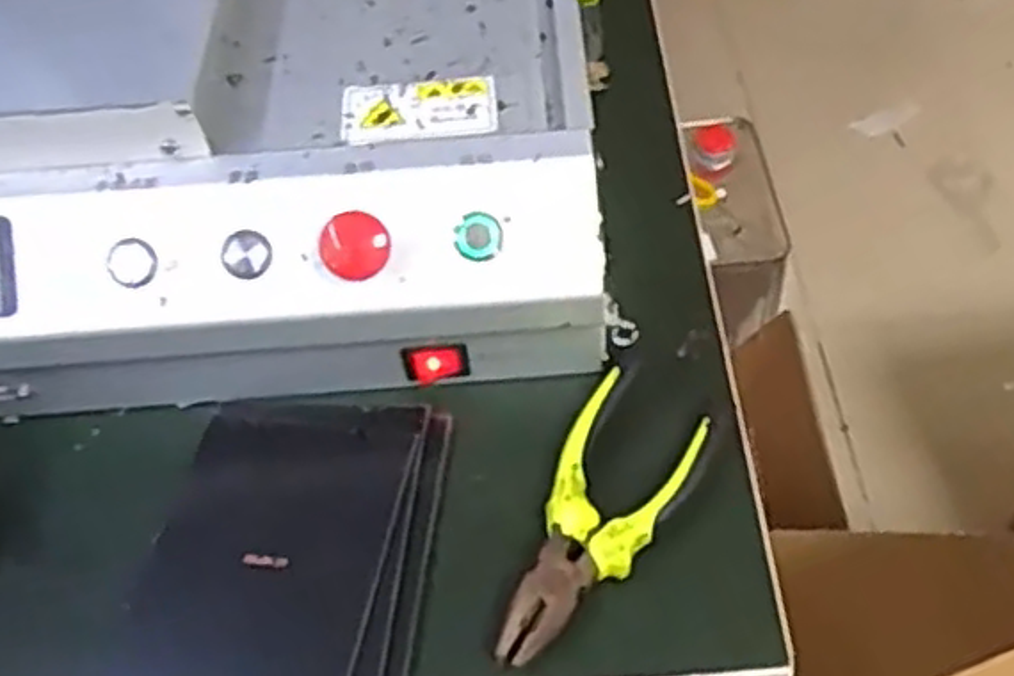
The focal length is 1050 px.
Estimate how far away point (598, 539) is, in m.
0.45
